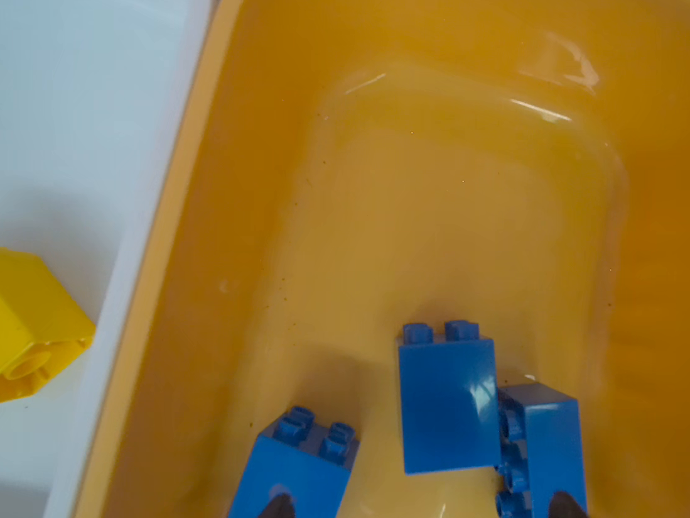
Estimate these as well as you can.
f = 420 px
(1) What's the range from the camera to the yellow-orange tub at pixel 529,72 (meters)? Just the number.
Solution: 0.156
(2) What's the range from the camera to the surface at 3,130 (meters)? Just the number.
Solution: 0.191
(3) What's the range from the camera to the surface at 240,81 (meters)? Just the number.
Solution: 0.125
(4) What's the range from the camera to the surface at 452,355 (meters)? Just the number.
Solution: 0.132
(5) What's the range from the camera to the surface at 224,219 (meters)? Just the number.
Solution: 0.133
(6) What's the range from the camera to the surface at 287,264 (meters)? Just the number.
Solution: 0.173
